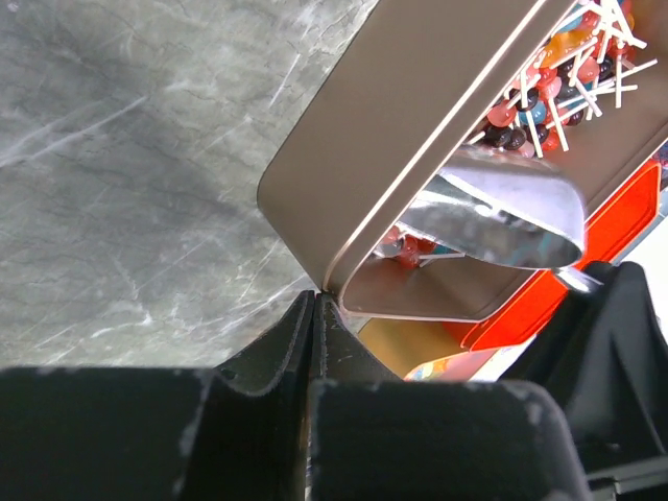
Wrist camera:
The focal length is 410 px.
The spot at (140, 271) vs the spot at (479, 442): is the first one farther from the camera?
1. No 2. Yes
2. Yes
Need depth of the spot at (148, 21) from the camera.
1. 691 mm 2. 372 mm 3. 108 mm 4. 200 mm
3. 108 mm
what is distance between the spot at (48, 184) and the spot at (86, 321)
1. 33 mm 2. 66 mm
2. 66 mm
How far does the spot at (589, 149) lie from the point of view of this shot?
1. 113 mm 2. 248 mm
2. 248 mm
How much farther than the spot at (388, 190) is the spot at (86, 321) from the camera?
1. 61 mm 2. 196 mm 3. 109 mm 4. 34 mm
4. 34 mm
